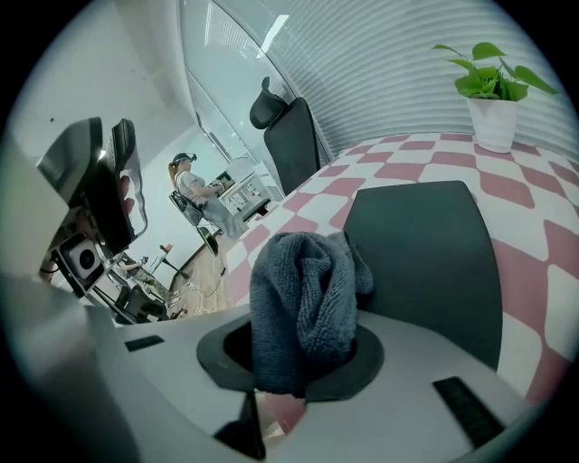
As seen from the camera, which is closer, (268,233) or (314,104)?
(268,233)

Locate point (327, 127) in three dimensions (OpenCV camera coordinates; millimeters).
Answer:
(175, -491, 547)

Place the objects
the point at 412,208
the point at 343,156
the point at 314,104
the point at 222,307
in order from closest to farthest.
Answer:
1. the point at 412,208
2. the point at 343,156
3. the point at 314,104
4. the point at 222,307

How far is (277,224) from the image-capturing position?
0.946ft

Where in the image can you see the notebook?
[425, 263]

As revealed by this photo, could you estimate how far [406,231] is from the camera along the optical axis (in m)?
0.107

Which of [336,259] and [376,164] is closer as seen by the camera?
[336,259]

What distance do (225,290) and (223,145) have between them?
7.847 feet

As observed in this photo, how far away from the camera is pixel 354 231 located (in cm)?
14.6

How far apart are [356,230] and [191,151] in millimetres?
3867

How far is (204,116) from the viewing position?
5.499 ft

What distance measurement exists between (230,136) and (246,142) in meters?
0.434

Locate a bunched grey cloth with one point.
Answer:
(303,297)

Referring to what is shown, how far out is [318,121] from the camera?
0.552m

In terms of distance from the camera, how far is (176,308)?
195.0cm

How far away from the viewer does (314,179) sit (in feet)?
1.229

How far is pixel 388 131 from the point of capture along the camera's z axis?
354 millimetres

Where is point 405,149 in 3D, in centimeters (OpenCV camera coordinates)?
(26.9, -18.8, 23.3)

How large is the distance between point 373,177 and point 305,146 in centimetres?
40.0
